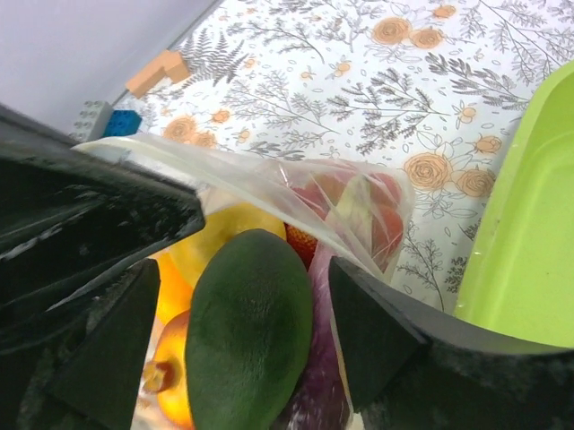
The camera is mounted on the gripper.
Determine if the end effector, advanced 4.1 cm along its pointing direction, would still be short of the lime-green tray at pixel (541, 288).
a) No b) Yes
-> b) Yes
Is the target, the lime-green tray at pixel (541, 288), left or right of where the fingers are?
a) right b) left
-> a) right
